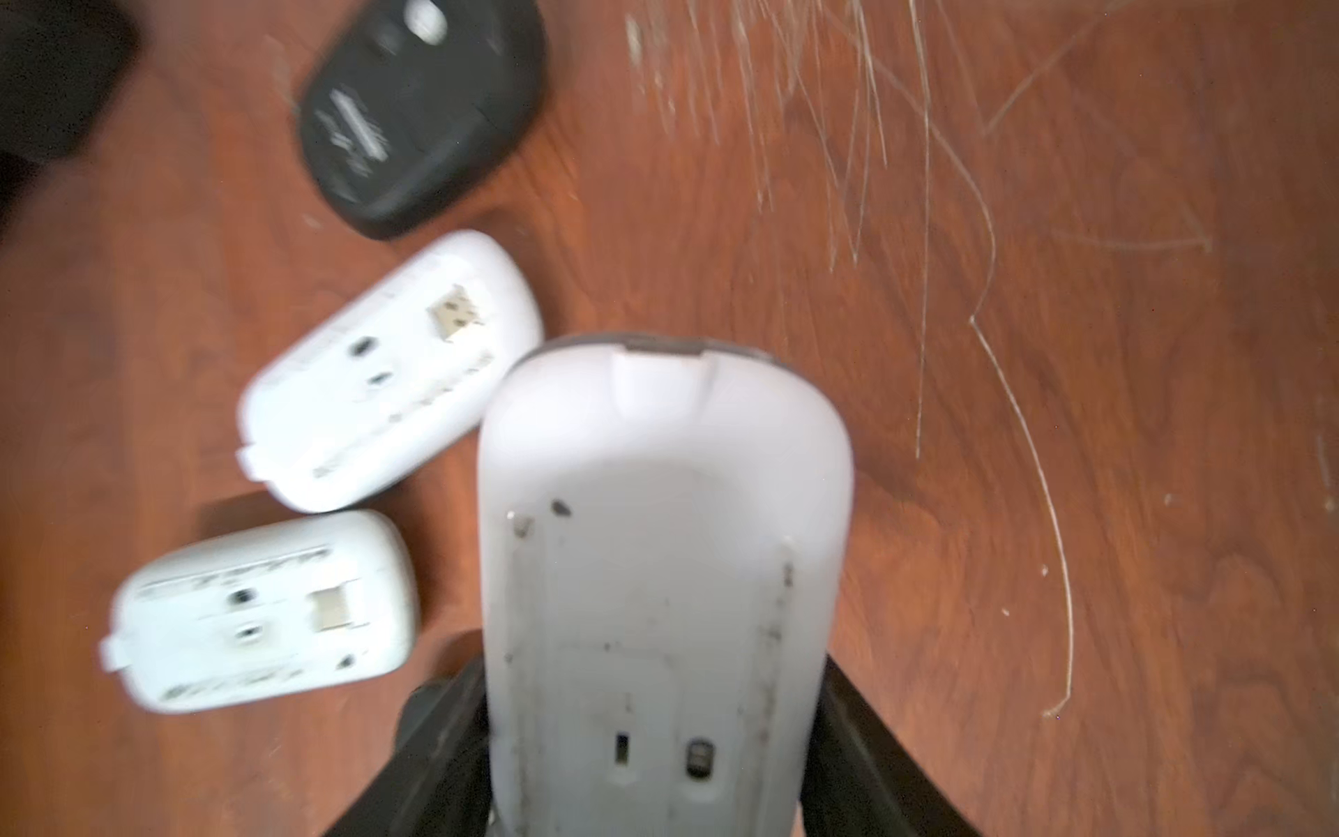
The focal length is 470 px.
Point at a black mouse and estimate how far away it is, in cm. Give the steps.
Pixel: (425, 91)
Opposite edges: (298, 119), (532, 119)
Span in pixels = 532 - 298 = 234 px
Real span ≈ 7.8 cm
Depth = focal length · real span / span in pixels = 470 · 7.8 / 234 = 15.7 cm
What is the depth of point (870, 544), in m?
0.154
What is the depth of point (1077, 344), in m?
0.147
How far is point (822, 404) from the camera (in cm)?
7.2
